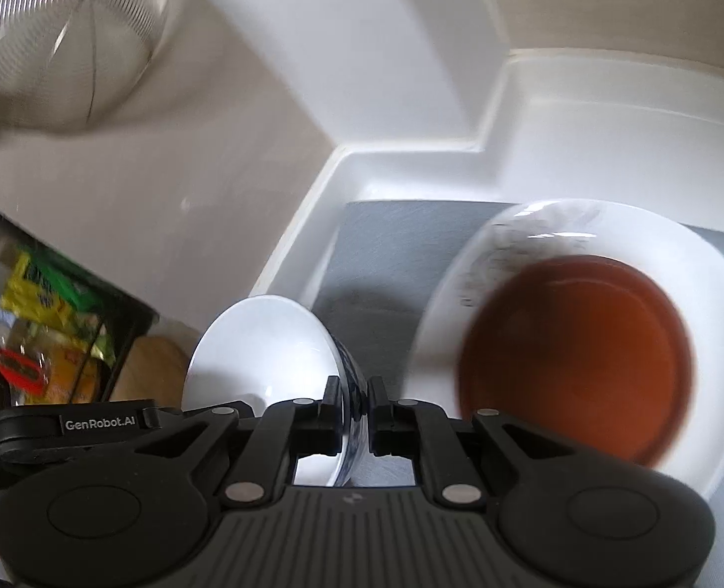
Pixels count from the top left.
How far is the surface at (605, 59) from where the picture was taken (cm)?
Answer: The depth is 23.9 cm.
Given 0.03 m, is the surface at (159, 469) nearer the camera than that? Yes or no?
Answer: no
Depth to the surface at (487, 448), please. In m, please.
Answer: The depth is 0.075 m.
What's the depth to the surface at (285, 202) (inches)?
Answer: Somewhere near 12.8 in.
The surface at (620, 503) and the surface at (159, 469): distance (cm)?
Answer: About 8.4 cm apart.
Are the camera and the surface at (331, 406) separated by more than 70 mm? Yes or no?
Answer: yes
